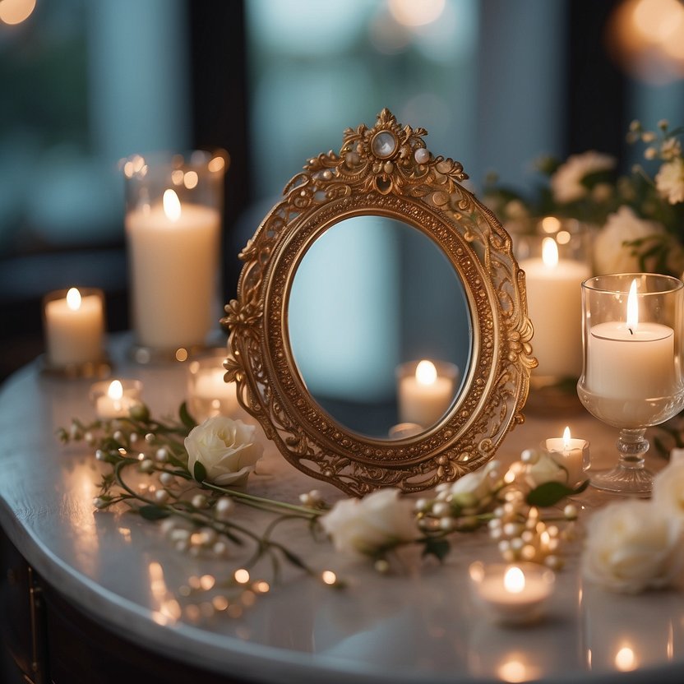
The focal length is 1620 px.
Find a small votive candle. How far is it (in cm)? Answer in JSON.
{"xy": [511, 590], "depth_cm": 90.5}
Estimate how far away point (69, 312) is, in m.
1.38
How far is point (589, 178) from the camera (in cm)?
145.6
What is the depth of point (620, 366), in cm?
105.3
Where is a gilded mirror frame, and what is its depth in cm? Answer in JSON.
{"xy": [476, 262], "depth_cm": 107.9}
